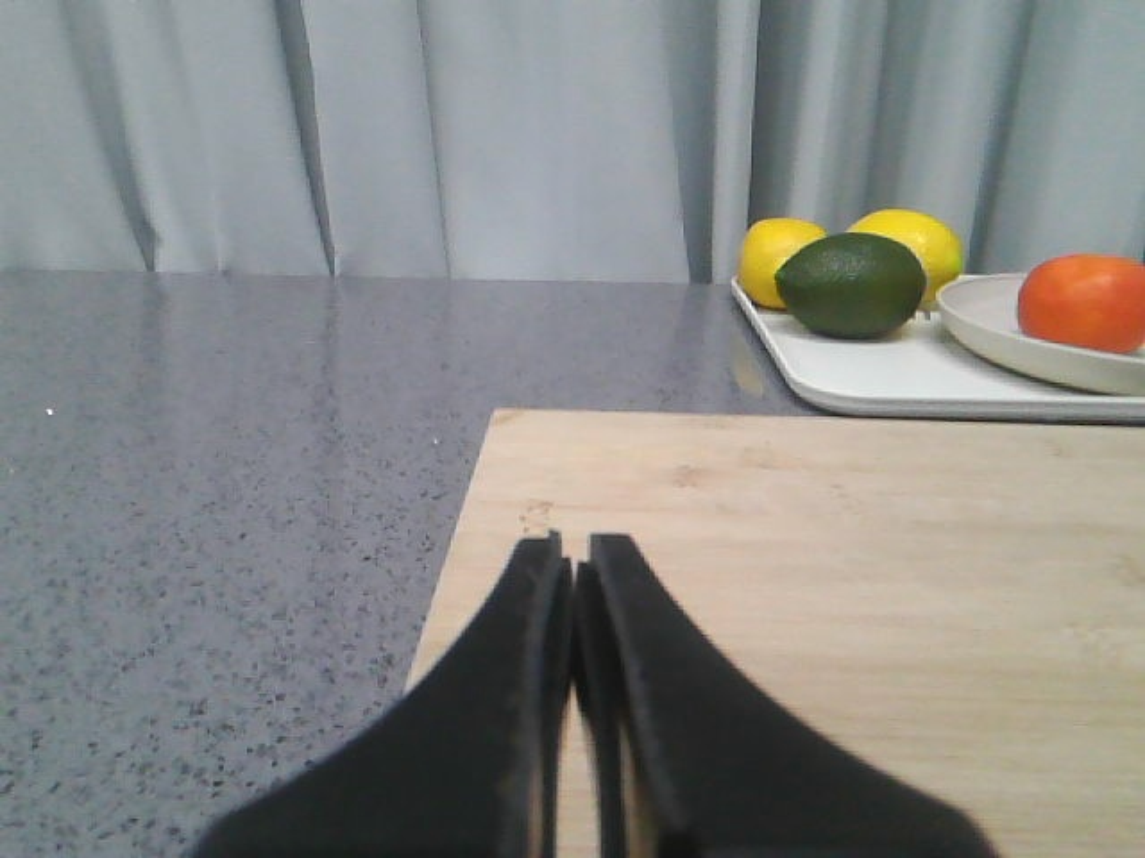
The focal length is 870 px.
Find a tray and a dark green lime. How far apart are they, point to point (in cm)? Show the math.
Tray: at (913, 374), depth ≈ 48.6 cm
Dark green lime: at (852, 285), depth ≈ 51.6 cm
Difference in the image plane ≈ 5.8 cm
Depth difference = 51.6 - 48.6 = 3.0 cm
Distance = √(difference in the image plane² + depth difference²) = √(5.8² + 3.0²) = 6.5 cm
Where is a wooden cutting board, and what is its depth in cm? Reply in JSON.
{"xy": [927, 585], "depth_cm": 26.7}
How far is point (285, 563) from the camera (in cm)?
29.7
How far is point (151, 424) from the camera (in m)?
0.408
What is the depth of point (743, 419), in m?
0.386
